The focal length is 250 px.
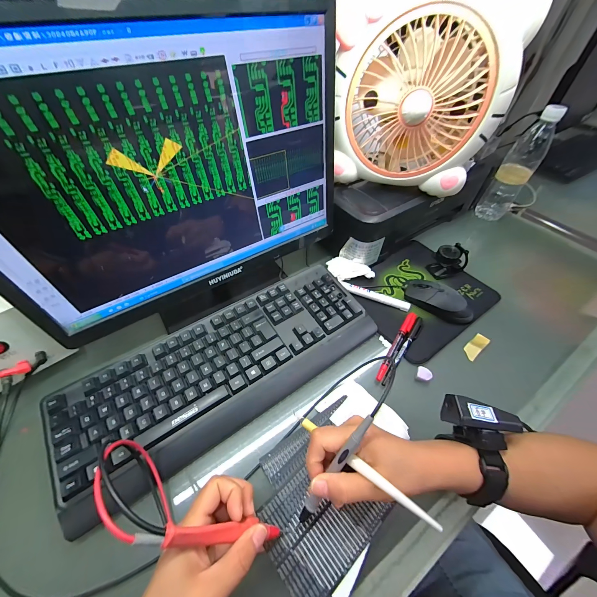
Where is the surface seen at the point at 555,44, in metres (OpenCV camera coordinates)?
(1.082, -1.072, 1.059)

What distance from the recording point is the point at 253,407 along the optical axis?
33.6cm

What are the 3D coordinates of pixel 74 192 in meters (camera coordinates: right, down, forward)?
(-0.223, -0.106, 0.250)

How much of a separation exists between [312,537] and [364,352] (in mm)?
233

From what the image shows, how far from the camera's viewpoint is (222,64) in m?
0.26

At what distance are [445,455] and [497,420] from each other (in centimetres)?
6.7

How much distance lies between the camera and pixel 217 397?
32.3cm

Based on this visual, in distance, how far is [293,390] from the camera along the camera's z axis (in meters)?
0.36

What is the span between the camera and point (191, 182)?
30.2cm

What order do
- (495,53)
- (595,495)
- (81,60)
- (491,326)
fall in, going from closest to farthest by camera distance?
1. (81,60)
2. (595,495)
3. (495,53)
4. (491,326)

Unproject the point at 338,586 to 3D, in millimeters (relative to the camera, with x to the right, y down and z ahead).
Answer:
(36, 262, 228)

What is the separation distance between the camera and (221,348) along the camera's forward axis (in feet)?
1.18

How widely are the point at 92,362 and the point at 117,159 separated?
1.068 feet

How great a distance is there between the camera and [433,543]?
0.885 ft

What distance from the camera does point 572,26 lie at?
1.00m

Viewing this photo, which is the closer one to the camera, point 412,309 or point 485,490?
point 485,490

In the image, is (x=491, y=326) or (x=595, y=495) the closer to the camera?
(x=595, y=495)

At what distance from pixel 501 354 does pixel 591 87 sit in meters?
1.15

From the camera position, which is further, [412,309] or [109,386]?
[412,309]

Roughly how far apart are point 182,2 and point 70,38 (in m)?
0.10

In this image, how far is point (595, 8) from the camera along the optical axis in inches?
36.51

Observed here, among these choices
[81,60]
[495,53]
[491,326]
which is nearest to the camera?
[81,60]

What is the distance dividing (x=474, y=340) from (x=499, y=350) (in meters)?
0.04
